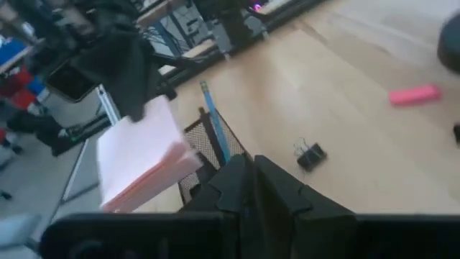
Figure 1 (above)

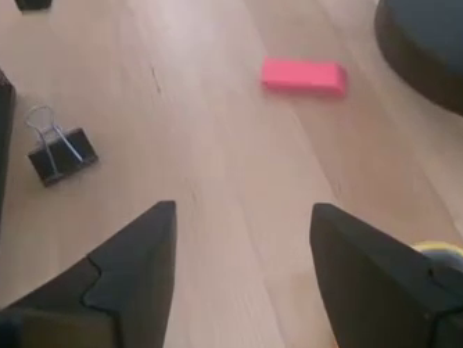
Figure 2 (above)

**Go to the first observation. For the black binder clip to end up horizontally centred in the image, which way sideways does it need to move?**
Left.

